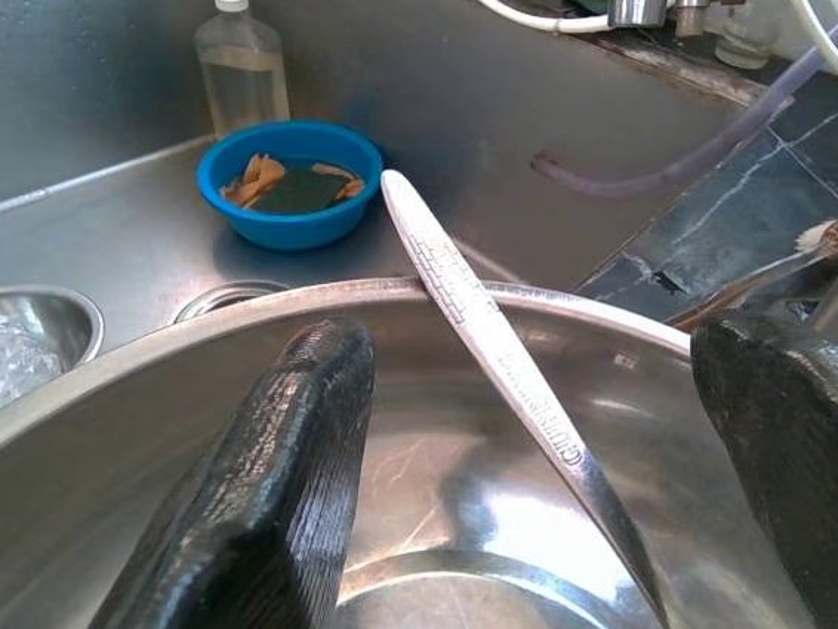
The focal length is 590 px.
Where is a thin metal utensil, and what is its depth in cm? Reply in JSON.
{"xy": [449, 278], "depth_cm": 13.3}
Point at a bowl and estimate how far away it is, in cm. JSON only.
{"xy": [301, 139], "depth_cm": 60.7}
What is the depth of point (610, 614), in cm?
12.4
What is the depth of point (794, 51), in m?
0.353
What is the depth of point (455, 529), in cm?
13.3
